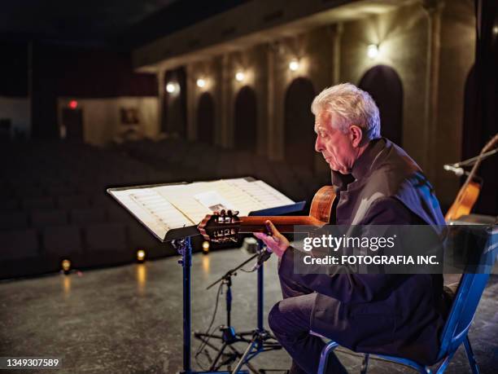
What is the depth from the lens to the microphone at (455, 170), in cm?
458.6
